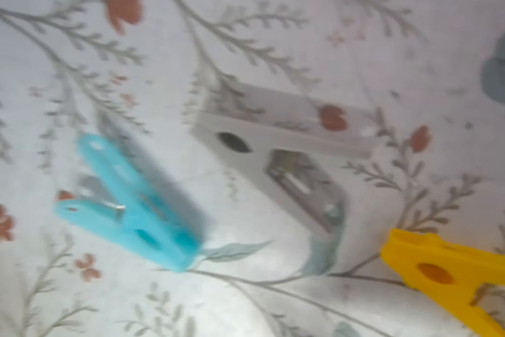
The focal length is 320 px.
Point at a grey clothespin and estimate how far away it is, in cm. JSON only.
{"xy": [266, 147], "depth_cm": 9.6}
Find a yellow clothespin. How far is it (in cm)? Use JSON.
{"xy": [444, 269], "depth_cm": 9.6}
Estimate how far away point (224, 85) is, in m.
0.11
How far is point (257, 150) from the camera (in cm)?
9.7
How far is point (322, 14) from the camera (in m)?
0.10
